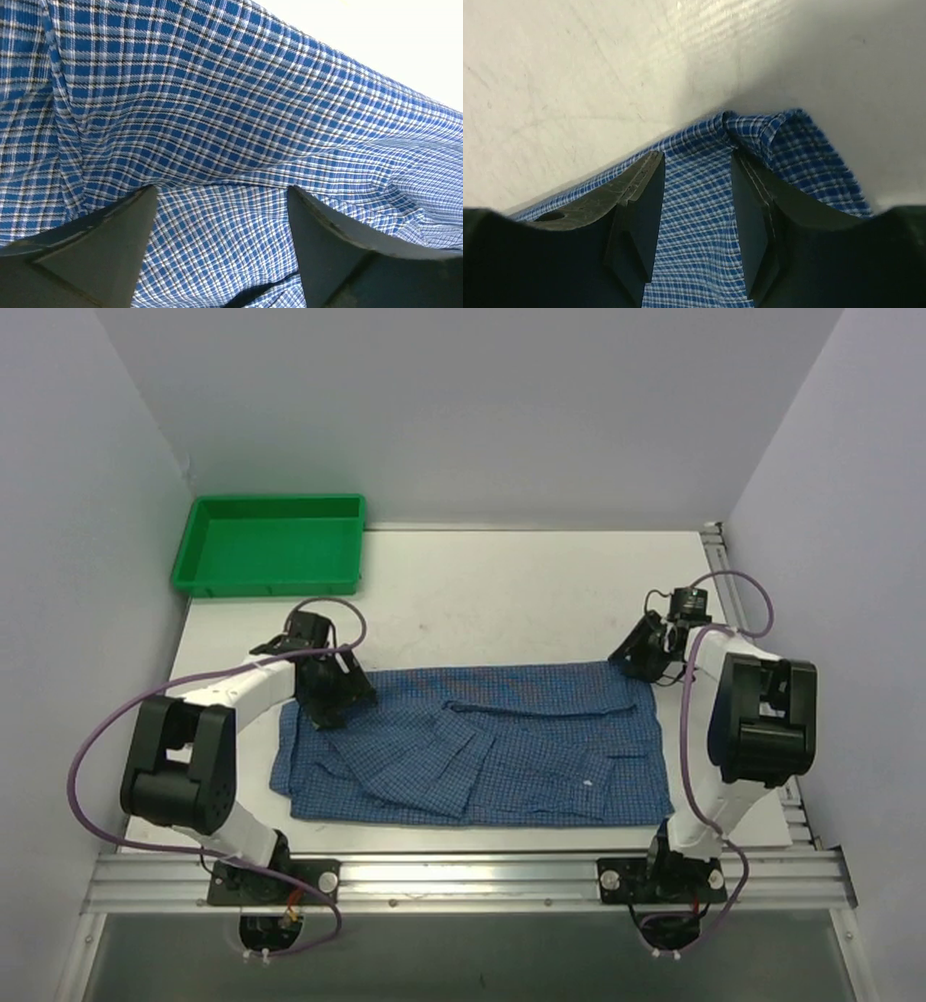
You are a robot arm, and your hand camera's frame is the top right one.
Is the shirt at pixel (813,156) located at the right of the gripper, in this picture? Reply YES or NO.
YES.
